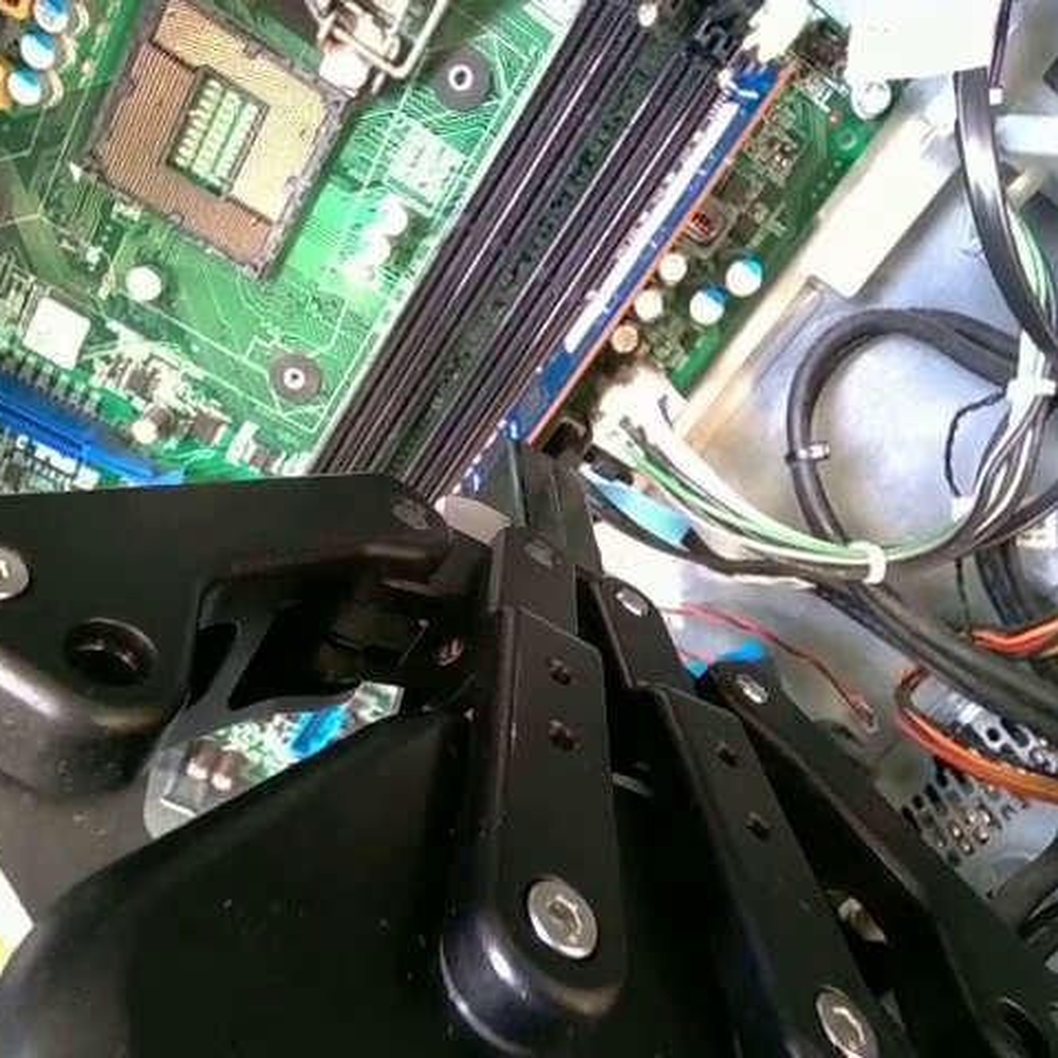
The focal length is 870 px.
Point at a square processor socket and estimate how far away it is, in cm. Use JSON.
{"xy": [214, 133], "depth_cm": 18.1}
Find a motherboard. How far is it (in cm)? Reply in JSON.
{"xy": [115, 241], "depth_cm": 19.1}
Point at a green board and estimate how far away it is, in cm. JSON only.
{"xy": [27, 274], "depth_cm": 19.3}
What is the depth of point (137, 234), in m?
0.190
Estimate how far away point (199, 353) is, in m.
0.202
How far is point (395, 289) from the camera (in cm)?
19.7
